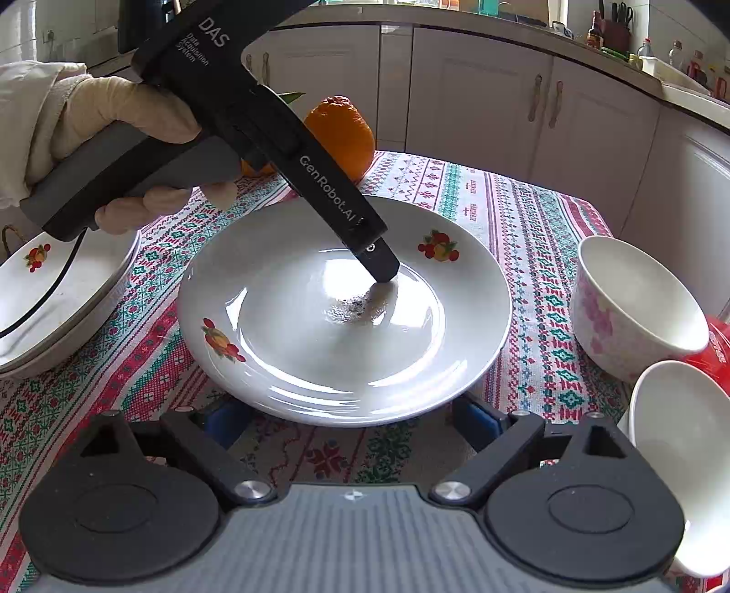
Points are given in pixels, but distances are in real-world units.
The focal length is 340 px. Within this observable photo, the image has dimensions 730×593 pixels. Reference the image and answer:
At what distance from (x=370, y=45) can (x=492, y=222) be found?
29.90 inches

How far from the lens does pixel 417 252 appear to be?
8.13 inches

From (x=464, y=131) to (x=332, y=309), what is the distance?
2.881 ft

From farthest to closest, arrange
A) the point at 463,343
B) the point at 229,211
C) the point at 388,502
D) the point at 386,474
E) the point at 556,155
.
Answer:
1. the point at 556,155
2. the point at 229,211
3. the point at 463,343
4. the point at 386,474
5. the point at 388,502

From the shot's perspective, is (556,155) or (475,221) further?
(556,155)

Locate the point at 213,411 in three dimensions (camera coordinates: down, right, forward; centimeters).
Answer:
(3.2, -4.6, 10.2)

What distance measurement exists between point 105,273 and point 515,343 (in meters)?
0.304

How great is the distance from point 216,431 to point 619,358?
0.642ft

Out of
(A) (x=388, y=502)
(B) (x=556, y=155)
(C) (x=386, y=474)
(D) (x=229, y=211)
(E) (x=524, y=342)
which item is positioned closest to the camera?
(A) (x=388, y=502)

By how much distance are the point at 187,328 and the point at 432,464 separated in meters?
0.120

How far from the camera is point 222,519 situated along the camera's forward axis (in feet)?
0.155

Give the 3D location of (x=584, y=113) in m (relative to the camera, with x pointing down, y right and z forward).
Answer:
(-0.549, 0.637, 0.651)

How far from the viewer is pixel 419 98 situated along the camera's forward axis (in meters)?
0.786

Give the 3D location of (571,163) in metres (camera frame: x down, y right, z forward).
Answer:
(-0.433, 0.632, 0.767)

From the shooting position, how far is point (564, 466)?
57 millimetres

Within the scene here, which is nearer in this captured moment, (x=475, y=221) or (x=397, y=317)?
(x=397, y=317)

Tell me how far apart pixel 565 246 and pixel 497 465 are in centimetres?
28.7

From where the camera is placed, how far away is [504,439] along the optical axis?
2.99 inches

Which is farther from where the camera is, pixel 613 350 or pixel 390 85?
pixel 390 85

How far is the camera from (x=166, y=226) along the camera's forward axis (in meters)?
0.279

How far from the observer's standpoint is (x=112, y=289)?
0.536 ft

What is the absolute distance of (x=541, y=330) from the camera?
19.6 cm

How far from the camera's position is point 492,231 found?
28.2 cm
